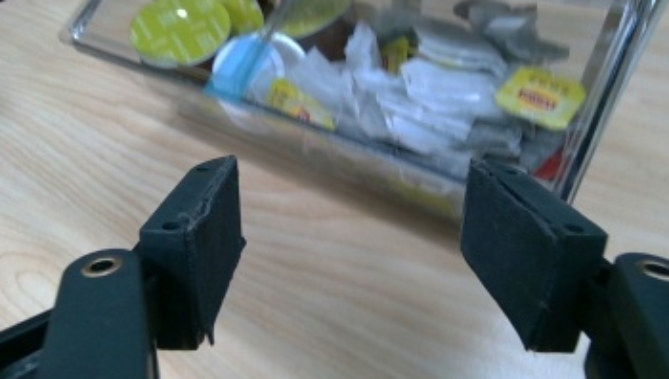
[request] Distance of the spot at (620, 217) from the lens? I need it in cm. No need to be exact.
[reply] 21cm
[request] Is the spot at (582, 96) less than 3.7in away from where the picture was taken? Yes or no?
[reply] no
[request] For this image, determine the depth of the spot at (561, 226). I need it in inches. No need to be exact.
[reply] 3in
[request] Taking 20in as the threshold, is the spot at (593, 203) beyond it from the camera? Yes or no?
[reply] no
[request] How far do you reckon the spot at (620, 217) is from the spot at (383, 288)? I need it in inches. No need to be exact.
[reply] 5in
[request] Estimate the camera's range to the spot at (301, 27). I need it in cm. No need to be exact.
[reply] 21cm
